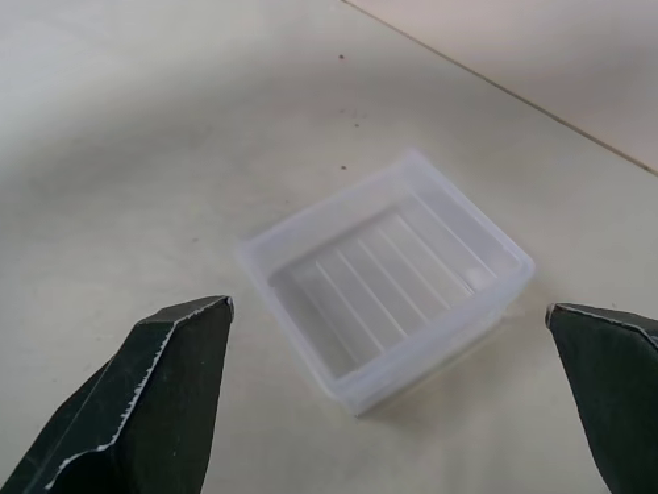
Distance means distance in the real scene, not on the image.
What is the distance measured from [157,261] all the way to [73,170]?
7.9 cm

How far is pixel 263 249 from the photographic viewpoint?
220 mm

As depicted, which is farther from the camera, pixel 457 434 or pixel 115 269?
pixel 115 269

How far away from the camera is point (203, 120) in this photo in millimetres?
276

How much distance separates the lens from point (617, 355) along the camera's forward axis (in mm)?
78

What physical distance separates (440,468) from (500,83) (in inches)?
7.66

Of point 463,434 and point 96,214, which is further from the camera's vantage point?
point 96,214

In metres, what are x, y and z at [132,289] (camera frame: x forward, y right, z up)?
(0.218, -0.081, -0.017)

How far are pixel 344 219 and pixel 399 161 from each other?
0.040 meters

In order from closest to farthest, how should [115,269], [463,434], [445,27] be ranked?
[463,434] → [115,269] → [445,27]

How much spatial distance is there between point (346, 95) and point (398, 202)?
0.261ft

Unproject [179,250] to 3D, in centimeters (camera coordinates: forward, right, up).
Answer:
(22.7, -6.4, -0.2)

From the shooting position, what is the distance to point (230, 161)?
10.07 inches

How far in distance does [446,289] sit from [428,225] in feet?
0.105

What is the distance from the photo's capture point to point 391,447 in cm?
16.6

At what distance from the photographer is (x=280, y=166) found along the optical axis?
0.250 metres

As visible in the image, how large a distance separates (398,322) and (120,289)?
115 millimetres

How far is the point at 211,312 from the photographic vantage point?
0.304 feet

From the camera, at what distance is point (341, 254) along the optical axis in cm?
21.6

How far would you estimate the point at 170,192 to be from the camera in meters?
0.248

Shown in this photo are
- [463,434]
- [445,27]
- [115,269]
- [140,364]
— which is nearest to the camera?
[140,364]

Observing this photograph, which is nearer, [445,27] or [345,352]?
[345,352]

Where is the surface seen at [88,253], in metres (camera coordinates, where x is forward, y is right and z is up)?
(0.232, -0.105, -0.003)
